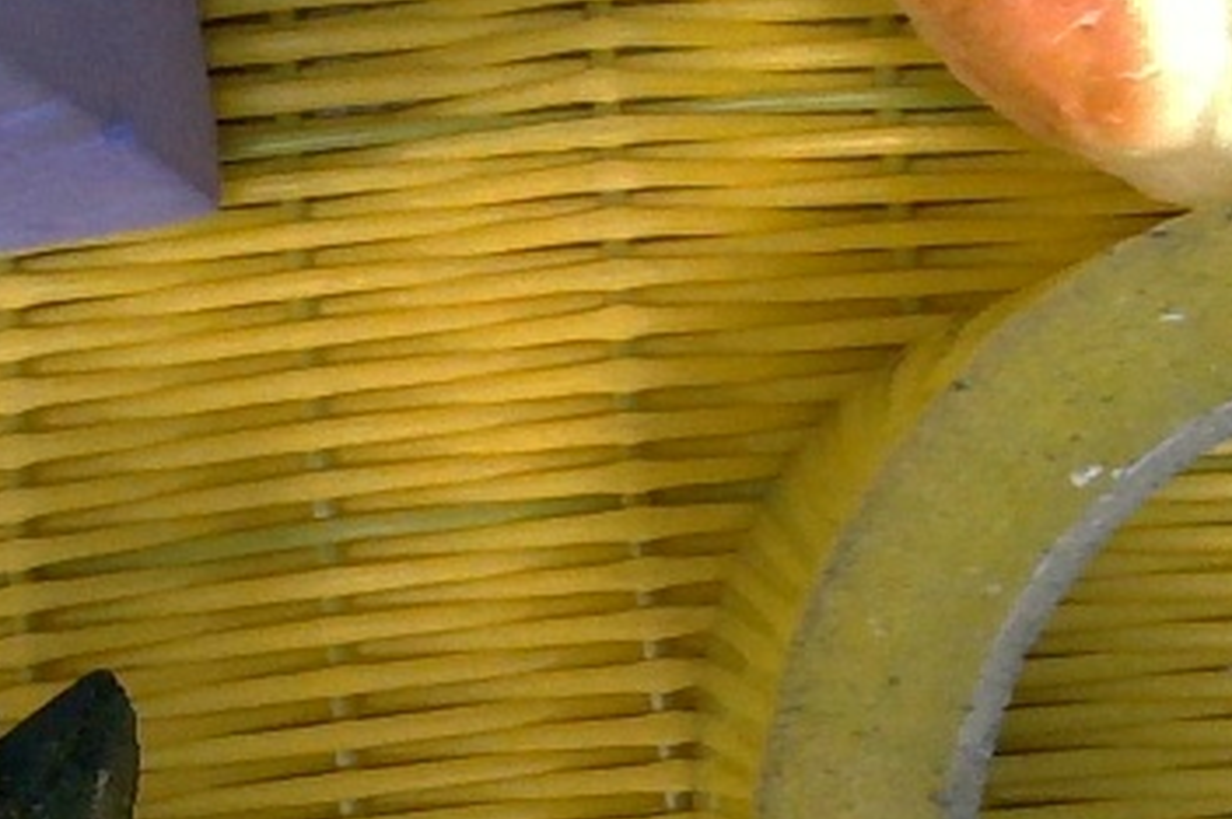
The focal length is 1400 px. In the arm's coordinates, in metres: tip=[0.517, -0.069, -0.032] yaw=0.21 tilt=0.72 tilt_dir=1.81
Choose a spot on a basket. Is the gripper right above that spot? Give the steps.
Basket: pixel (390, 456)
Going straight down, the gripper lands at: (710, 731)
Error right in the image ≈ -0.032 m
Error up in the image ≈ 0.030 m
Image right, in the arm's axes = (cos(yaw), sin(yaw)) = (cos(0.21), sin(0.21)) = (0.978, 0.208)
Image up, in the arm's axes = (-sin(yaw), cos(yaw)) = (-0.208, 0.978)
Move = error right · image right + error up · image up = -0.032 · (0.978, 0.208) + 0.030 · (-0.208, 0.978) = (-0.038, 0.023) m
New position = tip + move = (0.517, -0.069) + (-0.038, 0.023) = (0.479, -0.046) m
Distance to move = √((-0.038)² + 0.023²) = 0.044 m
Lined up (within 0.02 m)? 0.044 ≥ 0.02, so no
